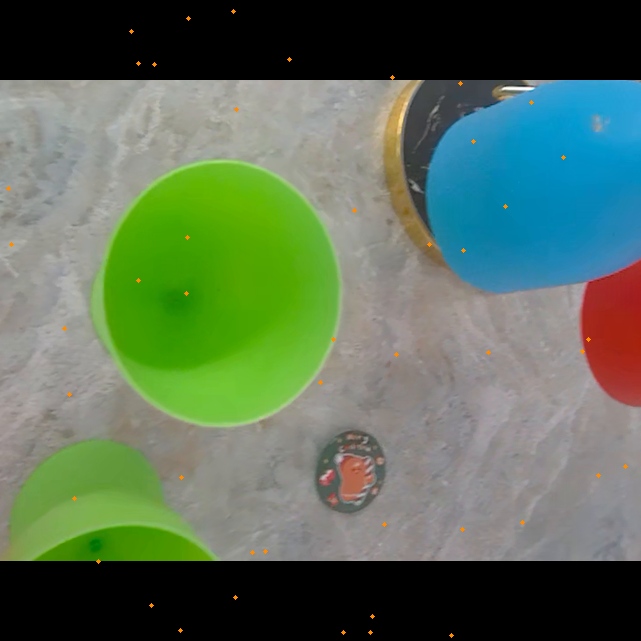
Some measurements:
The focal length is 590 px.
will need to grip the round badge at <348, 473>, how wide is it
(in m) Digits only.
0.048
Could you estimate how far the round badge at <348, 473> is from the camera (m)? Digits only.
0.386
